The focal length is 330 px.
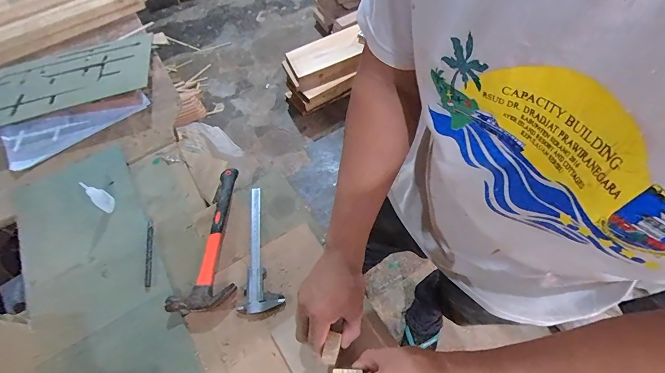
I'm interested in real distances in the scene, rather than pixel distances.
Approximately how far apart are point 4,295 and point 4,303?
0.029 m

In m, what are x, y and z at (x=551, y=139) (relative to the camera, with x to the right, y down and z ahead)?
(0.152, -0.033, 0.227)

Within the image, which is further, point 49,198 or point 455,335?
point 455,335

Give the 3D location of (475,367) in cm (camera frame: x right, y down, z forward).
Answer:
(14.9, 18.9, 33.9)

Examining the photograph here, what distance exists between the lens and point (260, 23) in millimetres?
2175

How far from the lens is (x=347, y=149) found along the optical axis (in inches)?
16.37

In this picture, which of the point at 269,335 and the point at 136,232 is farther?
the point at 136,232

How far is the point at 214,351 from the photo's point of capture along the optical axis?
19.03 inches

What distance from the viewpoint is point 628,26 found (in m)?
0.151

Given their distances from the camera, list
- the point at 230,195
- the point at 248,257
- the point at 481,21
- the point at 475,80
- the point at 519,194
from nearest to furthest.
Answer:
the point at 481,21 → the point at 475,80 → the point at 519,194 → the point at 248,257 → the point at 230,195

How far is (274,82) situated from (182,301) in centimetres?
156.5

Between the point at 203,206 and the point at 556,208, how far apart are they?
57.5 cm

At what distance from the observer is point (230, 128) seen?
175.6 cm

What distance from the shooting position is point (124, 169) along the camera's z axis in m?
0.685

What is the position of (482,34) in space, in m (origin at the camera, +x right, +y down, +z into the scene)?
(0.097, -0.099, 0.211)

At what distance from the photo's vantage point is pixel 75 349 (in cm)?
50.1

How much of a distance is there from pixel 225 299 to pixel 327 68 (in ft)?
4.345

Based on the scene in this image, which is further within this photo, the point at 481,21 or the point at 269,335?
the point at 269,335

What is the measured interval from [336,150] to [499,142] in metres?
1.386

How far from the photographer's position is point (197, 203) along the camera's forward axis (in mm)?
639

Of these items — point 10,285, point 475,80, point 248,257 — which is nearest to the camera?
point 475,80

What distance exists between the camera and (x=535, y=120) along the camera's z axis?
23.1 cm

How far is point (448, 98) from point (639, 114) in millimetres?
134
